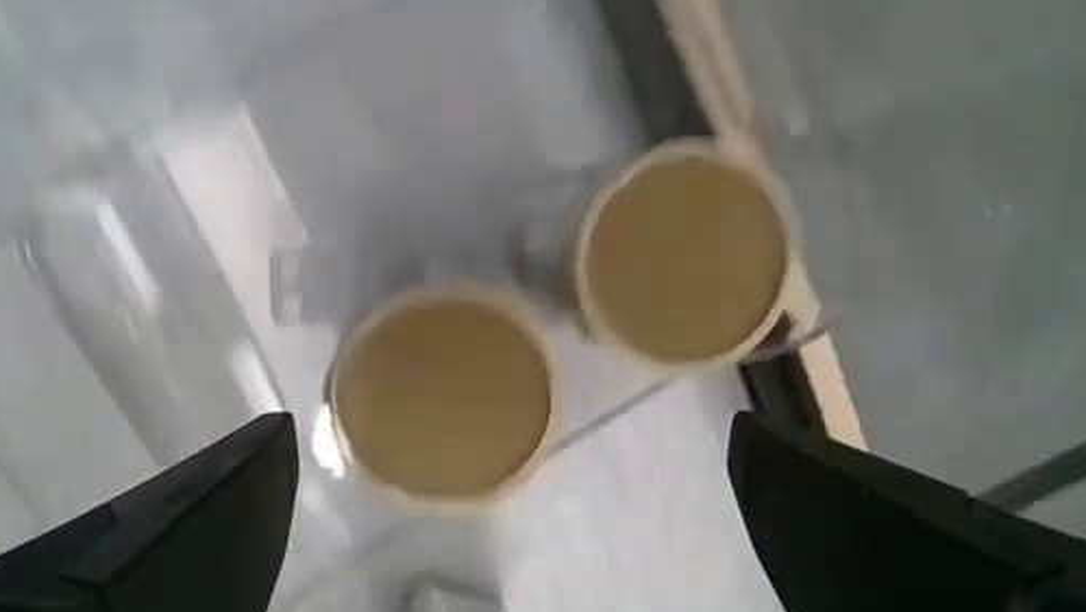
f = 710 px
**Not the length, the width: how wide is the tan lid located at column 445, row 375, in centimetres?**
5.4

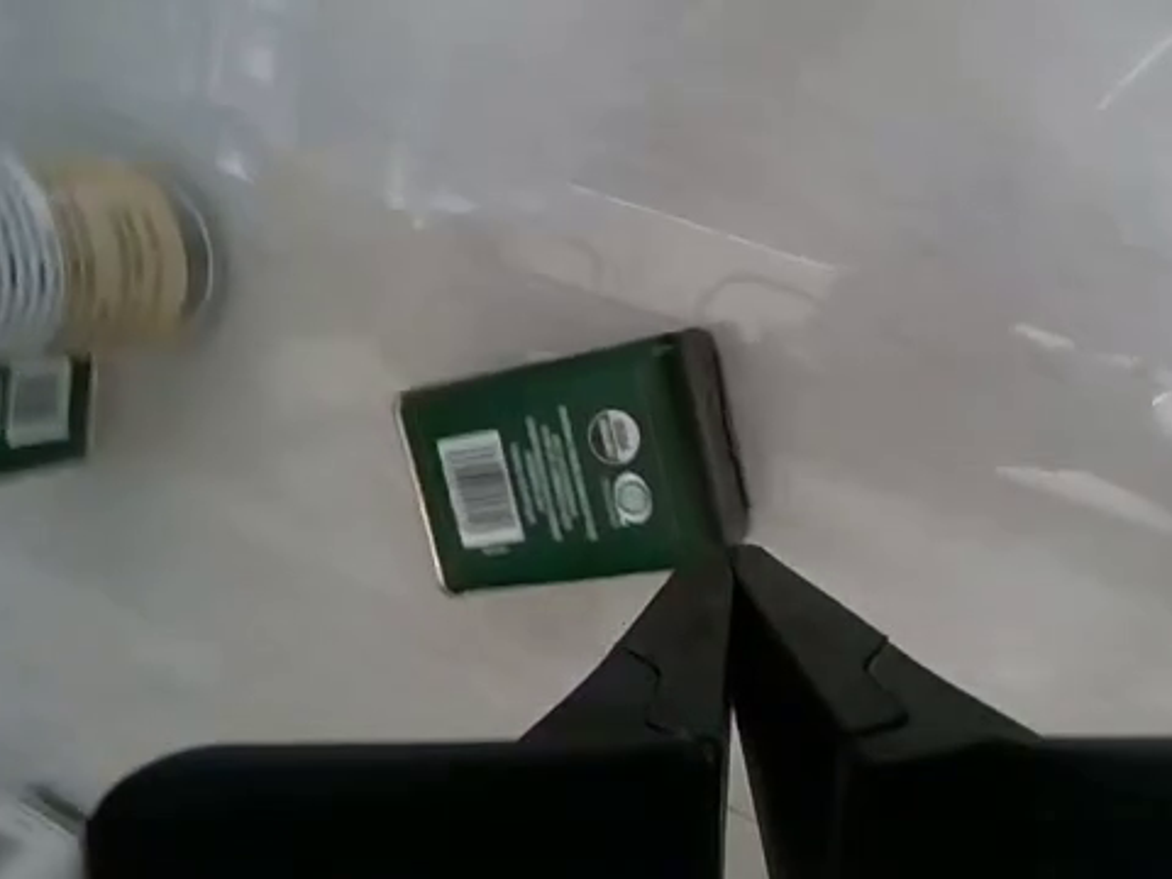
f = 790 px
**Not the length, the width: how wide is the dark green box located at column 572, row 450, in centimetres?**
5.5

